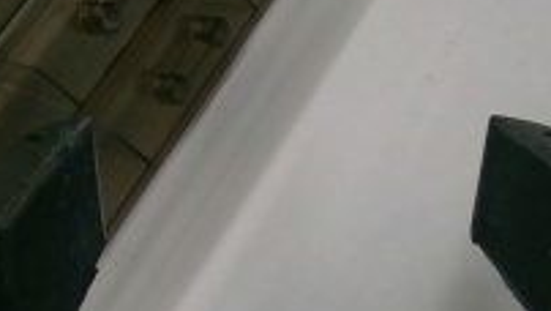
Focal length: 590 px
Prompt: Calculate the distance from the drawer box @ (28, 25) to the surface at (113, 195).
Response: Approx. 61 millimeters

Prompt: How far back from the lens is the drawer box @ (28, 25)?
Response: Approx. 169 millimeters

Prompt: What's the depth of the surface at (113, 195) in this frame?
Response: Approx. 199 millimeters

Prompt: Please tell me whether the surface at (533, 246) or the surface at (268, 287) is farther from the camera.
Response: The surface at (268, 287)

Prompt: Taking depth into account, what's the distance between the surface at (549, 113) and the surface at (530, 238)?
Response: Approx. 66 millimeters

